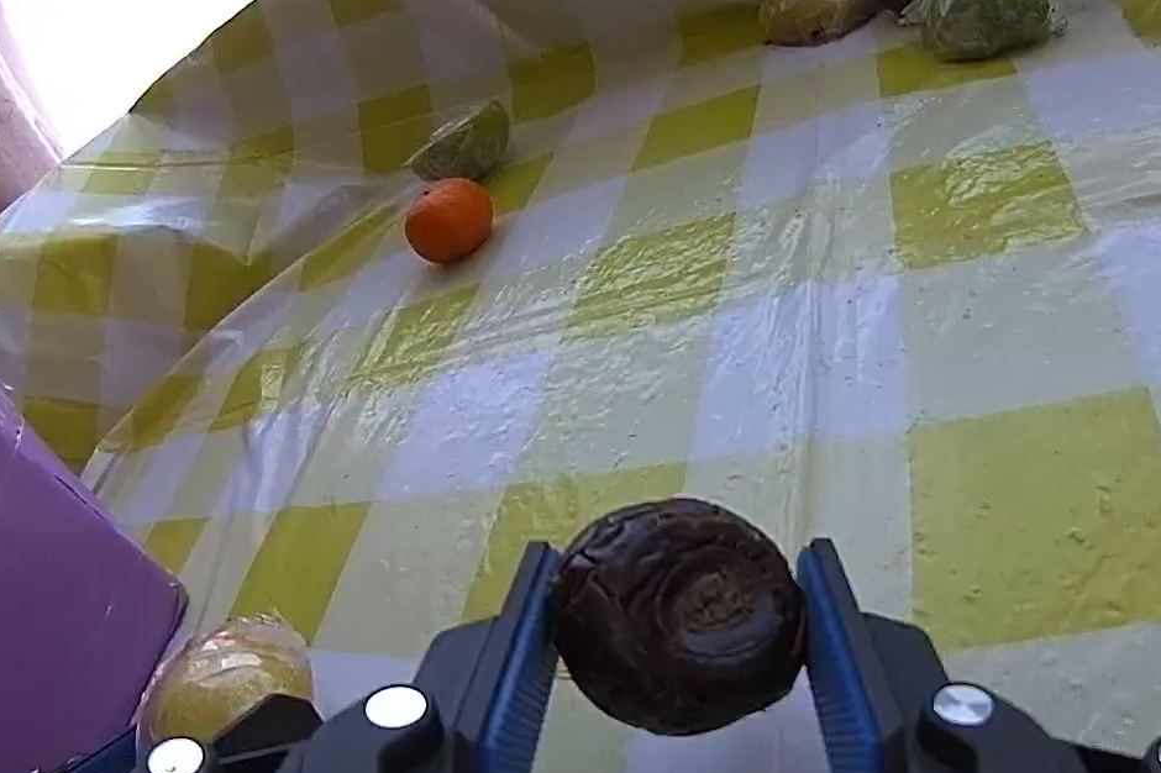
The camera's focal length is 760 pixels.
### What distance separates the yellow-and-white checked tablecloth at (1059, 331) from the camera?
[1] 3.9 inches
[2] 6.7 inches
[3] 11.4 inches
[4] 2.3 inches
2

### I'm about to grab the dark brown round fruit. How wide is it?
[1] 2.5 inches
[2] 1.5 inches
2

